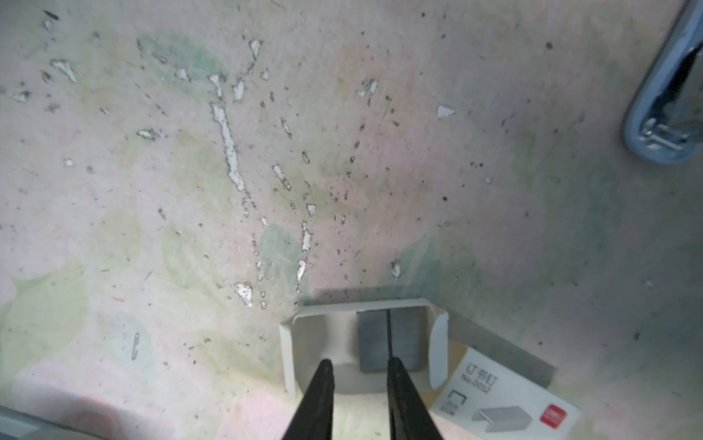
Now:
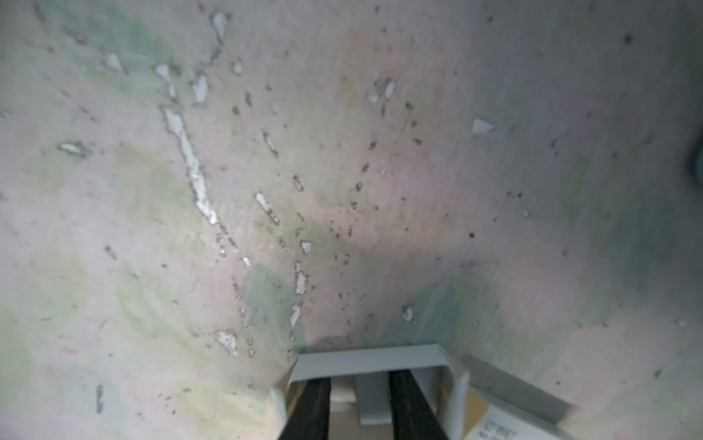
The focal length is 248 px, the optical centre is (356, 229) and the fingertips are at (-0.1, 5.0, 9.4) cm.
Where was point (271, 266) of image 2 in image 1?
[283, 225]
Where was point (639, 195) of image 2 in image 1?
[583, 163]
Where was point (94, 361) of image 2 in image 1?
[136, 309]
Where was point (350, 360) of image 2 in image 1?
[346, 307]
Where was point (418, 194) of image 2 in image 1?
[398, 165]
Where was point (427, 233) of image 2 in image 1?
[408, 197]
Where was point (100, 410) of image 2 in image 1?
[134, 357]
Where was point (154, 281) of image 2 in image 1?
[192, 238]
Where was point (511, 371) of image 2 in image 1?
[494, 330]
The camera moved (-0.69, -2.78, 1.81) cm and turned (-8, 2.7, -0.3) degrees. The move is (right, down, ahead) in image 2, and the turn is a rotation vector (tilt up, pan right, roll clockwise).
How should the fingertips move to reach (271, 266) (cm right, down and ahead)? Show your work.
Match in image 1: (283, 225)
Lens distortion: small
With the camera's turn undone = (283, 225) rotated by (8, -2.7, 0.3) degrees = (269, 189)
Shift in y = 189 - 266 = -77 px
Pixels from centre = 189 - 229 = -40 px
Depth = (focal length * move down - pixels from centre * move ahead) / shift = (248 * (-2.78) - (-40) * 1.81) / (-77) = (-689.44 - (-72.4)) / (-77) = -617.04 / (-77) = 8.0 cm
Right of the camera = (x - centre x) * depth / focal length = (271 - 356) * 8.0 / 248 = -2.7 cm
Down from the camera = (y - centre y) * depth / focal length = (266 - 229) * 8.0 / 248 = 1.2 cm
Offset = (right, down, depth) - fingertips = (-2.7, 1.2, 8.0) - (-0.1, 5.0, 9.4) = (-2.6, -3.8, -1.4) cm
Would closing now pinch that exact spot? no
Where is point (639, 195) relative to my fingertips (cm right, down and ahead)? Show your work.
Match in image 1: (583, 163)
Lens distortion: small
With the camera's turn undone = (583, 163) rotated by (8, -2.7, 0.3) degrees = (573, 129)
Shift in x = 573 - 639 = -66 px
Pixels from centre = 573 - 356 = 217 px
Depth = (focal length * move right - pixels from centre * move ahead) / shift = (248 * (-0.69) - 217 * 1.81) / (-66) = (-171.12 - 392.77) / (-66) = -563.89 / (-66) = 8.5 cm
Right of the camera = (x - centre x) * depth / focal length = (639 - 356) * 8.5 / 248 = 9.7 cm
Down from the camera = (y - centre y) * depth / focal length = (195 - 229) * 8.5 / 248 = -1.2 cm
Offset = (right, down, depth) - fingertips = (9.7, -1.2, 8.5) - (-0.1, 5.0, 9.4) = (9.8, -6.2, -0.9) cm
Would closing now pinch that exact spot? no
